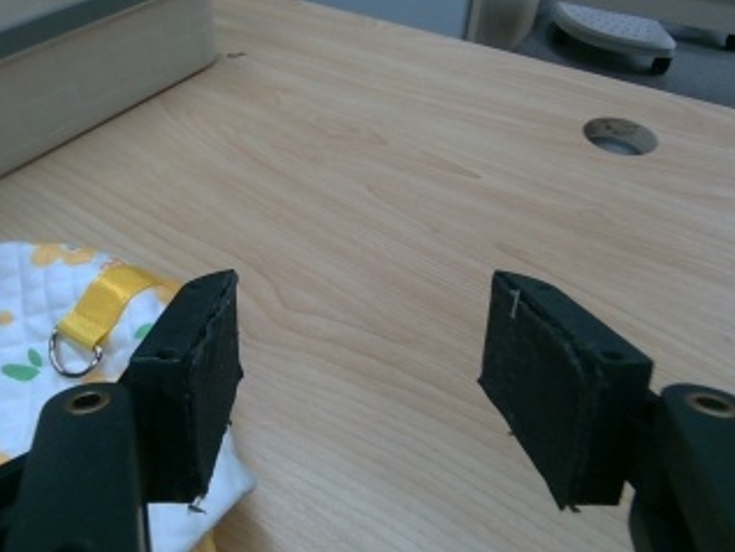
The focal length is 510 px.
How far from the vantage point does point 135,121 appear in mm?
376

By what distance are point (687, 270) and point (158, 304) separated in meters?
0.274

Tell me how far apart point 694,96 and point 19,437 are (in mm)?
1801

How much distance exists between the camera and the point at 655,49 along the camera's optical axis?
1574 millimetres

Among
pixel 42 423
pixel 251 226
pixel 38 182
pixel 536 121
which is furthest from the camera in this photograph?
pixel 536 121

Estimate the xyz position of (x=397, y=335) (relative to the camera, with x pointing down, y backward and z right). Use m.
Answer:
(0.029, -0.253, 0.014)

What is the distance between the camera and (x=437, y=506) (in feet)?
0.652

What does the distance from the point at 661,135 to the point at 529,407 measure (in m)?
0.365

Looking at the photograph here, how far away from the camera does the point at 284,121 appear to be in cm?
38.1

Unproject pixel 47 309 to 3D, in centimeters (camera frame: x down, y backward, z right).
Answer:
(1.3, -18.7, -12.6)

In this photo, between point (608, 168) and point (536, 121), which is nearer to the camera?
point (608, 168)

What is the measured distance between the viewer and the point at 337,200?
0.320 meters

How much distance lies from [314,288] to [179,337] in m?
0.196

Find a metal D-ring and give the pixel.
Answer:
[75, 349]

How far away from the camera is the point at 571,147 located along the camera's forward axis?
367 millimetres

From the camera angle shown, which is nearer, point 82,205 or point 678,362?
point 678,362

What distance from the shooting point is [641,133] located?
383 mm

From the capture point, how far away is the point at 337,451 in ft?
0.693
